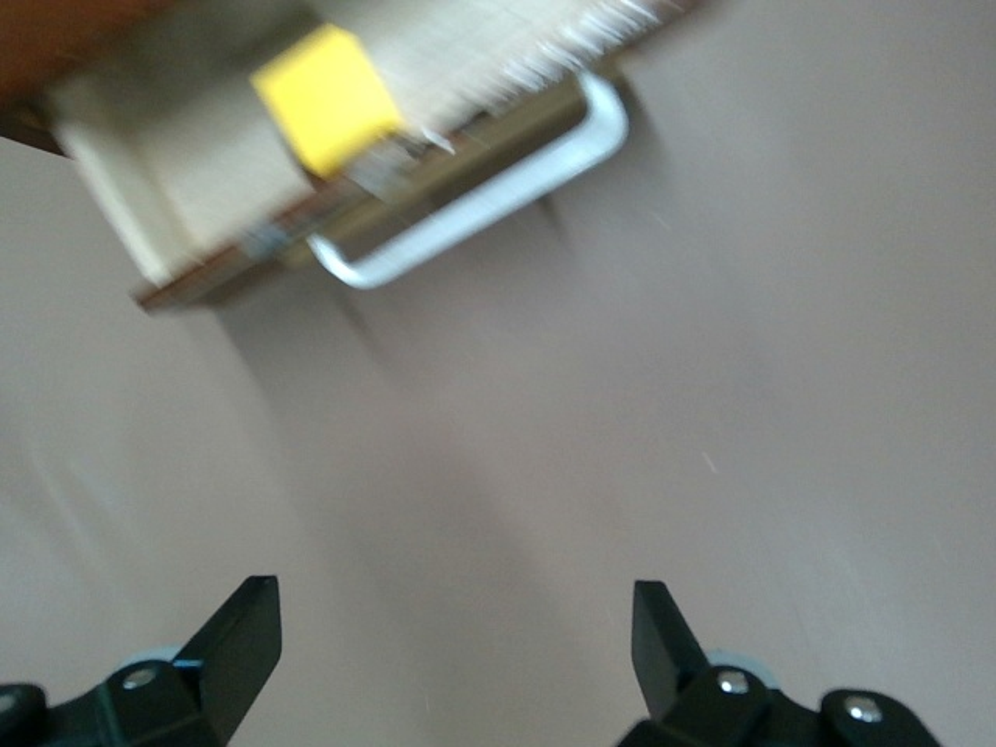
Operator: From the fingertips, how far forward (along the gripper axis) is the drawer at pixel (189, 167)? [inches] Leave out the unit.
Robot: 7.8
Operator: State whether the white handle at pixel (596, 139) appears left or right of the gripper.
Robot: right
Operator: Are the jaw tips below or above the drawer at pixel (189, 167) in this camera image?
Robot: below
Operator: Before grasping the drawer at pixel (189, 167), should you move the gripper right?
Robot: no
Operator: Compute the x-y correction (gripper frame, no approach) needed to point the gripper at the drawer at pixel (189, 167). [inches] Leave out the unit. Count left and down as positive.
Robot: [6.5, -6.2]
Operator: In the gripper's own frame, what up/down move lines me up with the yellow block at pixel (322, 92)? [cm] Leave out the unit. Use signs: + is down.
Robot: -18.0
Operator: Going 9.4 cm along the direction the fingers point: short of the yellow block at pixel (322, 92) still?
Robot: yes
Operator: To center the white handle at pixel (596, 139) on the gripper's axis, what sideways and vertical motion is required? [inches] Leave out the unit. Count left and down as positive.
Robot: [-2.4, -6.4]
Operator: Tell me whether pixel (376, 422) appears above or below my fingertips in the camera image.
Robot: above
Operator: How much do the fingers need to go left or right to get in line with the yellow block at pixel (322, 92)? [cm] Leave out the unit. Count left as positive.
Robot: 7.4
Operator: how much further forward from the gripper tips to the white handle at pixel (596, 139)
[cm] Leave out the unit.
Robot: 16.4
